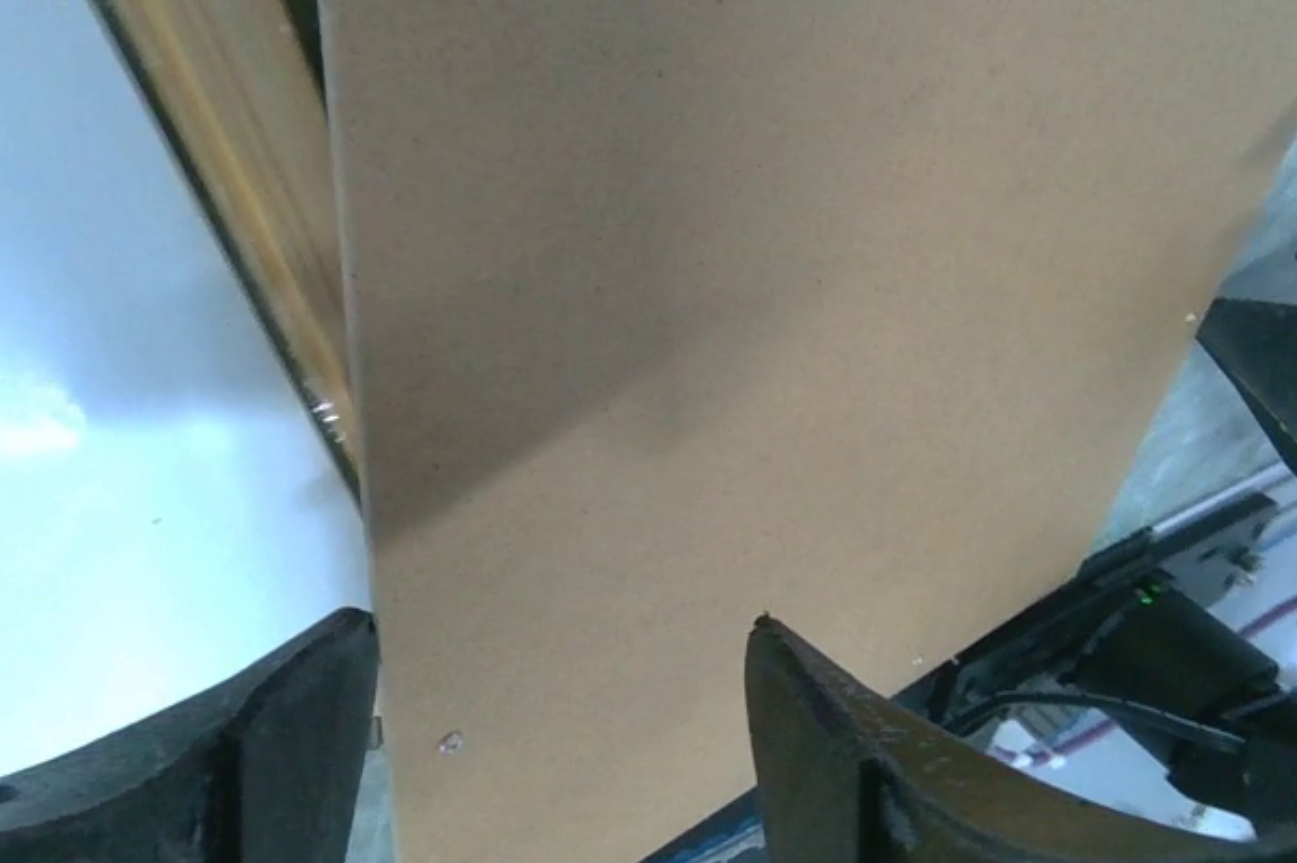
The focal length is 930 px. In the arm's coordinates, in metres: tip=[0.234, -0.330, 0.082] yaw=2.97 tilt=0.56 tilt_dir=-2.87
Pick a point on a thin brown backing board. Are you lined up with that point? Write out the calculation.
Thin brown backing board: at (788, 253)
Going straight down, the gripper lands at: (472, 513)
Gap right in the image ≈ 0.072 m
Gap up in the image ≈ 0.036 m
Image right, in the arm's axes = (cos(yaw), sin(yaw)) = (cos(2.97), sin(2.97)) = (-0.985, 0.171)
Image up, in the arm's axes = (-sin(yaw), cos(yaw)) = (-0.171, -0.985)
Move = gap right × image right + gap up × image up = 0.072 × (-0.985, 0.171) + 0.036 × (-0.171, -0.985) = (-0.077, -0.023) m
Target = tip + move = (0.234, -0.330) + (-0.077, -0.023) = (0.157, -0.353) m
Length of the move = √((-0.077)² + (-0.023)²) = 0.080 m
Lined up (within 0.02 m)? 0.080 ≥ 0.02, so no
